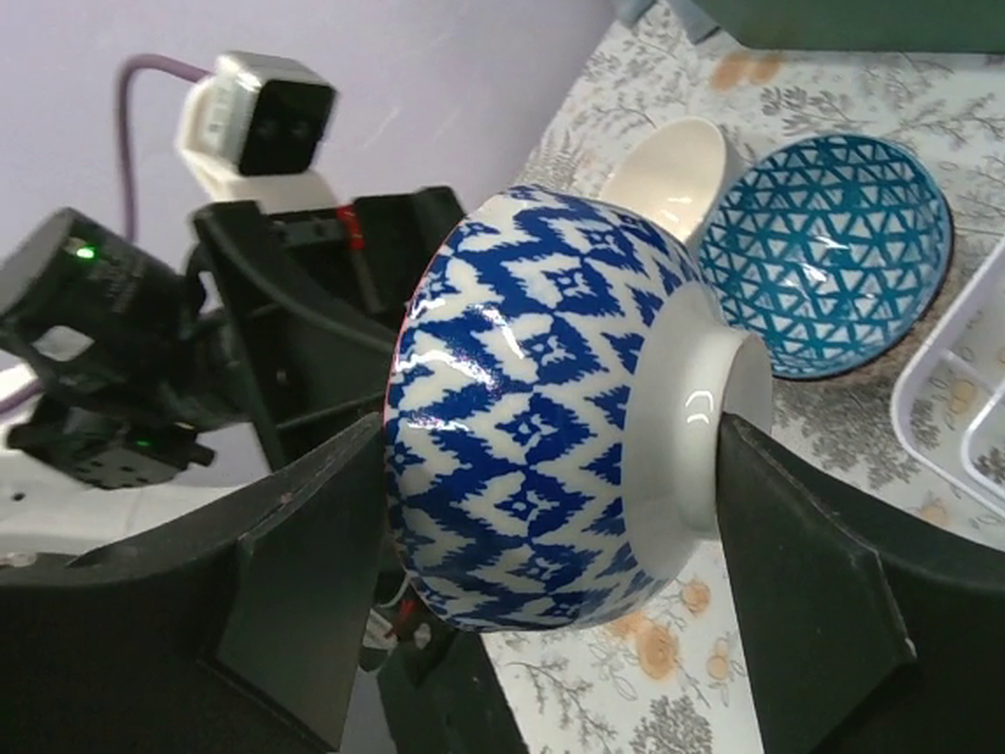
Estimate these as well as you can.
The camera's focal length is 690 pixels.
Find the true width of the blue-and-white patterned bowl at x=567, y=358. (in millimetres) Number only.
70

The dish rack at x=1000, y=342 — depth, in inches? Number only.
12.3

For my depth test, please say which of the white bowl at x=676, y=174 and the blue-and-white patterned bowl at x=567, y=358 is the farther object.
white bowl

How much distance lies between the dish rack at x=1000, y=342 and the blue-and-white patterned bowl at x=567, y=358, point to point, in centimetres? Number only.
27.1

